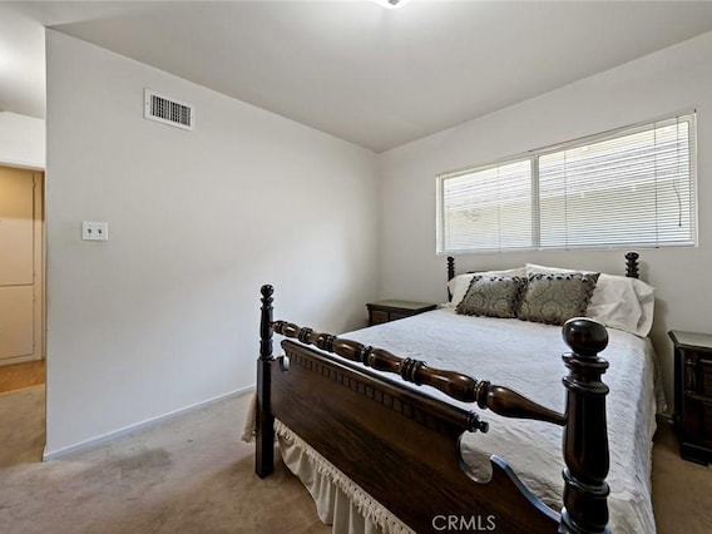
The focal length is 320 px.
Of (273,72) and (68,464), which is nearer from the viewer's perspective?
(68,464)

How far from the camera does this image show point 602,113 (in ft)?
7.59

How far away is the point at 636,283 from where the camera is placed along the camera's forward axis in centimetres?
205

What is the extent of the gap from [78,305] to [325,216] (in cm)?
208

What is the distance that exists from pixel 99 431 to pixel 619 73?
4.18 m

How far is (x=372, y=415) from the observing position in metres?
1.04

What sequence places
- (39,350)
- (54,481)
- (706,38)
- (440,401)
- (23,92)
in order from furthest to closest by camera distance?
(39,350) → (23,92) → (706,38) → (54,481) → (440,401)

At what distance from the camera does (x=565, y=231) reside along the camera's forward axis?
2531 mm

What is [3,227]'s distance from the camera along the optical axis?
3237mm

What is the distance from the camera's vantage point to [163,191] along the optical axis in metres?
2.22

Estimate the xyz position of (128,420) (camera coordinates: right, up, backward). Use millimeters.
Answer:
(-1485, -1004, -2046)

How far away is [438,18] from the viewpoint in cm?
175

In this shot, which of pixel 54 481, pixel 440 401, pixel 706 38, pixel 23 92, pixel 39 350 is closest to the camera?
pixel 440 401

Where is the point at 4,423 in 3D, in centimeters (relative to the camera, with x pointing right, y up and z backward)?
(-238, -106, -211)

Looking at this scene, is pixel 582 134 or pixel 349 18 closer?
pixel 349 18

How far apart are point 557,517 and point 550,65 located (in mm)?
2629

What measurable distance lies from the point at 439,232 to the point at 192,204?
2327mm

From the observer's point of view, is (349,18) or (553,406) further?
(349,18)

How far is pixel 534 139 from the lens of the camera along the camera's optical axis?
2.64 m

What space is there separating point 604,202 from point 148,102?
3342mm

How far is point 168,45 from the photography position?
6.47ft

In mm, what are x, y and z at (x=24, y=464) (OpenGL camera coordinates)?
(-1799, -1072, -1696)

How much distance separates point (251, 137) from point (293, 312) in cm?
161
